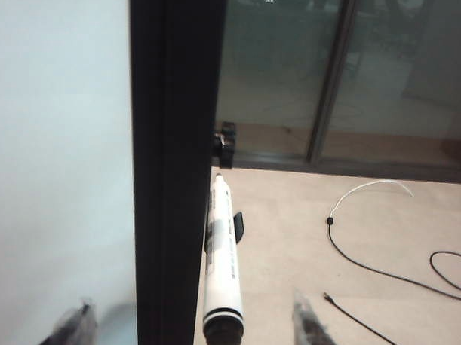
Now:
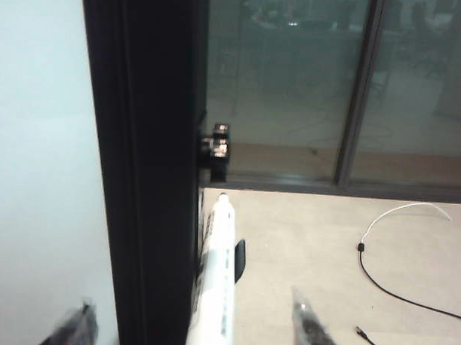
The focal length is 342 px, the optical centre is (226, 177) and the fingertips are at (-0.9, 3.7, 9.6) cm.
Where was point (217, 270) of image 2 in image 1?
[224, 235]
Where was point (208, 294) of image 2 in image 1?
[219, 251]
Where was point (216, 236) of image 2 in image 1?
[218, 209]
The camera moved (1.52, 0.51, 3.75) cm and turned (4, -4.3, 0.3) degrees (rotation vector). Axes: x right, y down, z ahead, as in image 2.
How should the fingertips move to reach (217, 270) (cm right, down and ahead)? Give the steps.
Match in image 1: (224, 235)
Lens distortion: small
Corrected for the turn = (224, 235) rotated by (-4, 4.3, -0.3) degrees = (250, 260)
Shift in x = 250 − 217 = 33 px
Pixels from centre = 250 − 226 = 24 px
Depth = (focal length × move right − pixels from centre × move ahead) / shift = (342 × 1.52 − 24 × 3.75) / 33 = (519.84 − 90) / 33 = 429.84 / 33 = 13.0 cm
Right of the camera = (x − centre x) × depth / focal length = (217 − 226) × 13.0 / 342 = -0.3 cm
Down from the camera = (y − centre y) × depth / focal length = (270 − 177) × 13.0 / 342 = 3.5 cm
From the fingertips = (right, down, depth) − fingertips = (-0.3, 3.5, 13.0) − (-0.9, 3.7, 9.6) = (0.6, -0.2, 3.4) cm
Between the fingers? no
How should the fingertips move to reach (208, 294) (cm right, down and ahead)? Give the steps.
Match in image 1: (219, 251)
Lens distortion: small
Corrected for the turn = (219, 251) rotated by (-4, 4.3, -0.3) degrees = (245, 277)
Shift in x = 245 − 208 = 37 px
Pixels from centre = 245 − 226 = 19 px
Depth = (focal length × move right − pixels from centre × move ahead) / shift = (342 × 1.52 − 19 × 3.75) / 37 = (519.84 − 71.25) / 37 = 448.59 / 37 = 12.1 cm
Right of the camera = (x − centre x) × depth / focal length = (208 − 226) × 12.1 / 342 = -0.6 cm
Down from the camera = (y − centre y) × depth / focal length = (294 − 177) × 12.1 / 342 = 4.1 cm
From the fingertips = (right, down, depth) − fingertips = (-0.6, 4.1, 12.1) − (-0.9, 3.7, 9.6) = (0.3, 0.4, 2.5) cm
Between the fingers? no
